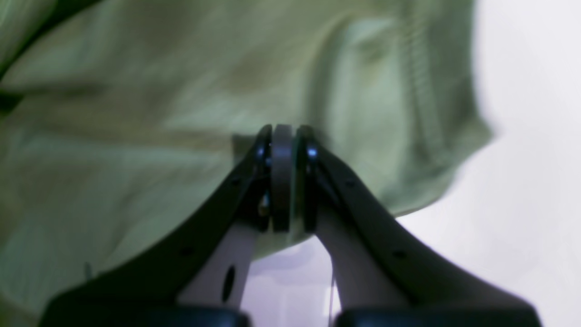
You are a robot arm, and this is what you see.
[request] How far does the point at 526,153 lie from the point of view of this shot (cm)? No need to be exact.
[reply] About 14 cm
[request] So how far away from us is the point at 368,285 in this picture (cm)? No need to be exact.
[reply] About 6 cm
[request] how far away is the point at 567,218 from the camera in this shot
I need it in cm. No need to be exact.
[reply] About 16 cm
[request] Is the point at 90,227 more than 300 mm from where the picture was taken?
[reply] No
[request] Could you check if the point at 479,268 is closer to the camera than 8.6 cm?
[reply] No
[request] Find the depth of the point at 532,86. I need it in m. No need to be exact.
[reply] About 0.14 m
